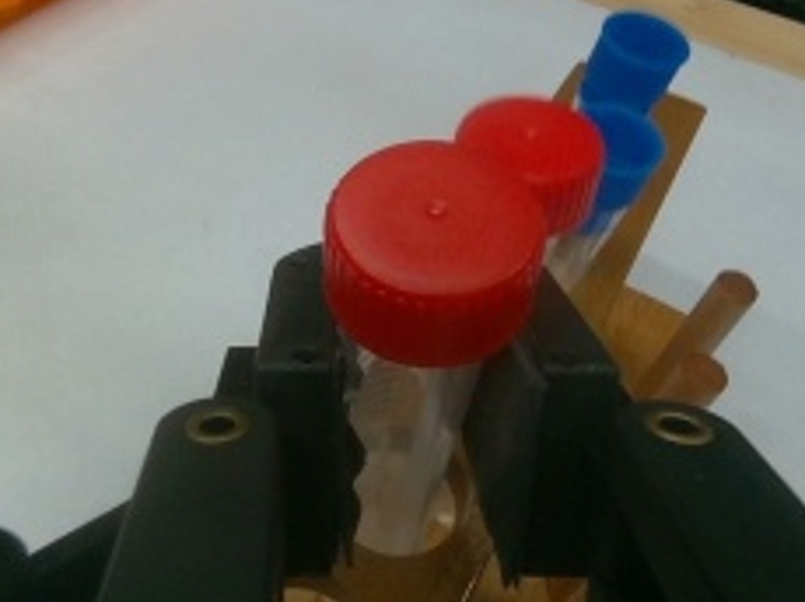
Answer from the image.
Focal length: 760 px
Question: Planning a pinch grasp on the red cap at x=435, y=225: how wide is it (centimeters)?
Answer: 2.0 cm

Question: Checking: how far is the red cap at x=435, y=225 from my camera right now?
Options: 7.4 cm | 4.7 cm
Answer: 7.4 cm

